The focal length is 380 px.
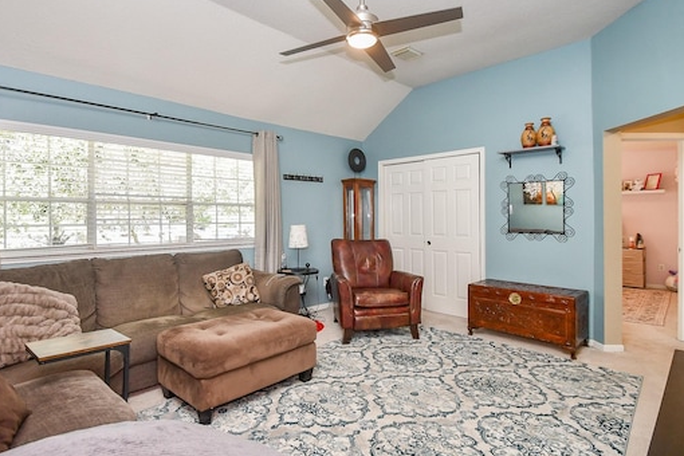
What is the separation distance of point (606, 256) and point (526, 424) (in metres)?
2.04

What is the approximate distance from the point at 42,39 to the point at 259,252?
268 cm

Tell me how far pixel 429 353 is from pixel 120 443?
3.17m

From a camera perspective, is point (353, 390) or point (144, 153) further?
point (144, 153)

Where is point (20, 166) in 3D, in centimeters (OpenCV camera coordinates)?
(-253, -49, 300)

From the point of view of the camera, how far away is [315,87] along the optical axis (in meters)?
4.42

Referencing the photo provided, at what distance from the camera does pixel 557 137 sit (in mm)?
3858

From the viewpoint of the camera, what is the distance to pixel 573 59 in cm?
372

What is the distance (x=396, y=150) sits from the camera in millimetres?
5397

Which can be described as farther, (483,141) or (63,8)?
(483,141)

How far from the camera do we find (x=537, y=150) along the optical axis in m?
3.99

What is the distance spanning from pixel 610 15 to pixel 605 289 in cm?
243

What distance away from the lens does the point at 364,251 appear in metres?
4.44

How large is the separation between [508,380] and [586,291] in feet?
4.61

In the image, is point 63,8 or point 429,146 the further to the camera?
point 429,146

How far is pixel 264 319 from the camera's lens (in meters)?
2.92

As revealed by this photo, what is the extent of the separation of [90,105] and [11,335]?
195 cm

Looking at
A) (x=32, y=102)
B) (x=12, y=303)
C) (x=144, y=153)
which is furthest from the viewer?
(x=144, y=153)

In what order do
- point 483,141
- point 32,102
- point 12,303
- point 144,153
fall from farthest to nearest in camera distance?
point 483,141 → point 144,153 → point 32,102 → point 12,303

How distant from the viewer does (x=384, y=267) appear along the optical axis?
175 inches

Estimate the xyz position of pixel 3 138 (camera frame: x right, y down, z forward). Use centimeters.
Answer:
(-260, -69, 292)

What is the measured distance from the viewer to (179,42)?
324 cm

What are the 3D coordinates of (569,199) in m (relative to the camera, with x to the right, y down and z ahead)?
(2.31, -0.30, 3.82)
